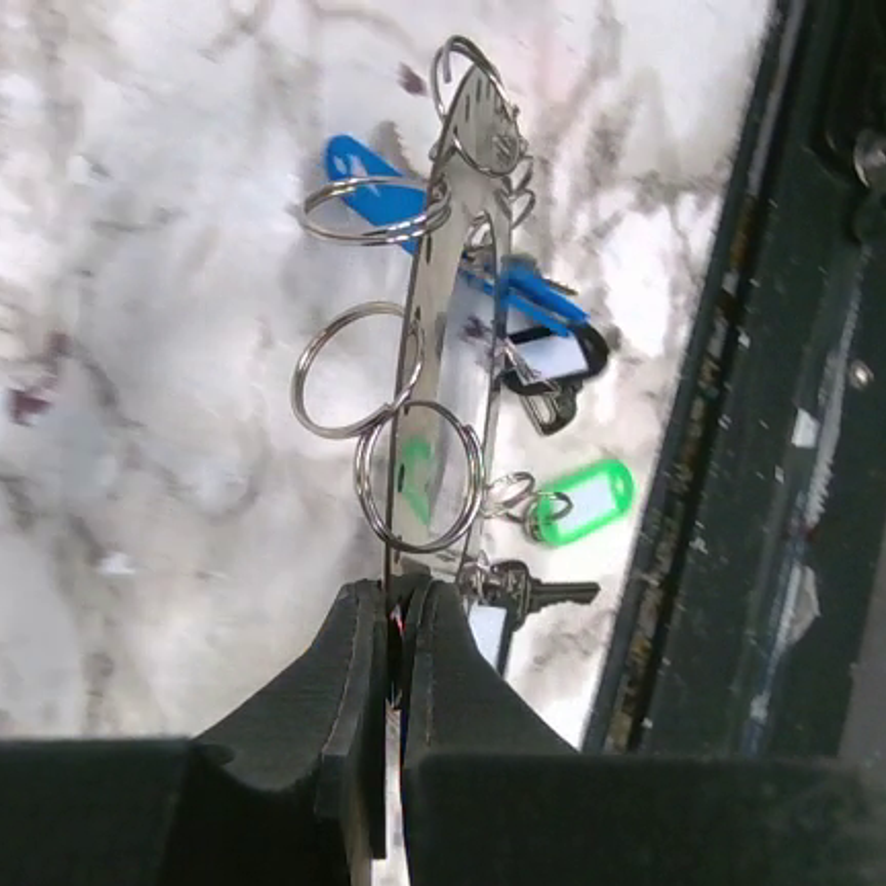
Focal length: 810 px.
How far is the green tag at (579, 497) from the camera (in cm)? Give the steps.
True size ≈ 2.3 cm
Edges: (570, 475), (594, 532)
Apparent size = √((594 - 570)² + (532 - 475)²) = 62 px
Depth = focal length · true size / apparent size = 810 · 2.3 / 62 = 30.0 cm
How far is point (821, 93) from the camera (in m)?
0.35
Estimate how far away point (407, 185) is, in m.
0.24
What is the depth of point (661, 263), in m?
0.31
